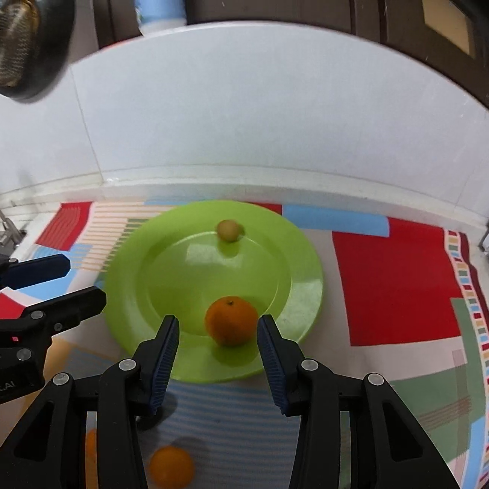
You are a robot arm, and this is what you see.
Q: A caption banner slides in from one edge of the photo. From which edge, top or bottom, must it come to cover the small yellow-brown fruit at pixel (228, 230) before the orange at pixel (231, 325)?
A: Top.
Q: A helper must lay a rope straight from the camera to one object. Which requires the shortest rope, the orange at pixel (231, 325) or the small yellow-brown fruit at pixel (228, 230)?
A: The orange.
